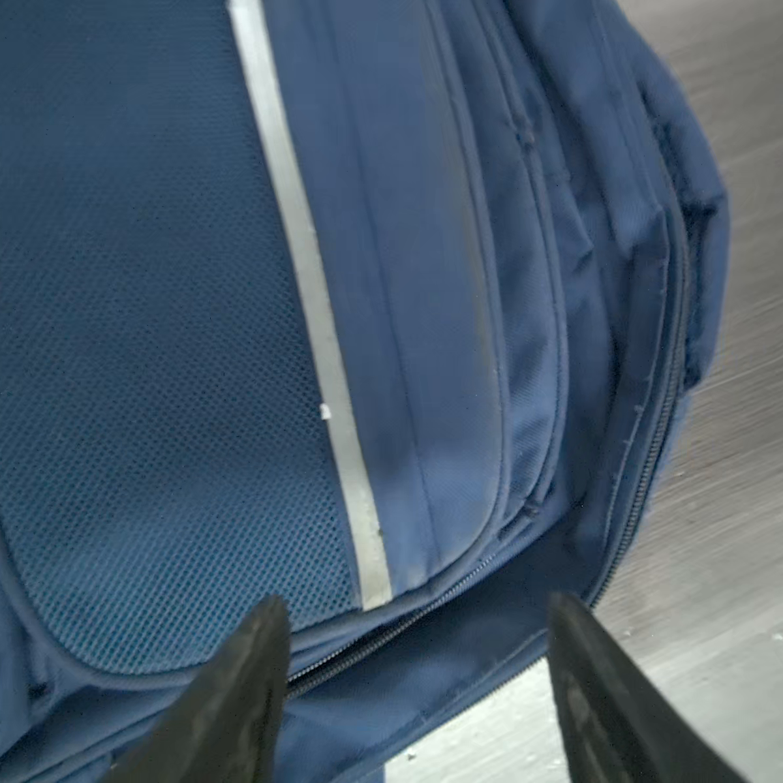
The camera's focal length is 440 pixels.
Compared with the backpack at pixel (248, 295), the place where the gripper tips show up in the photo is lower.
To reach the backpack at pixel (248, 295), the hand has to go left.
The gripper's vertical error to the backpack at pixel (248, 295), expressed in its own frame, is 5 centimetres up.
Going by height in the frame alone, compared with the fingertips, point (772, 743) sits lower.
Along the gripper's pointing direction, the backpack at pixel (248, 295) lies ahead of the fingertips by 6 centimetres.
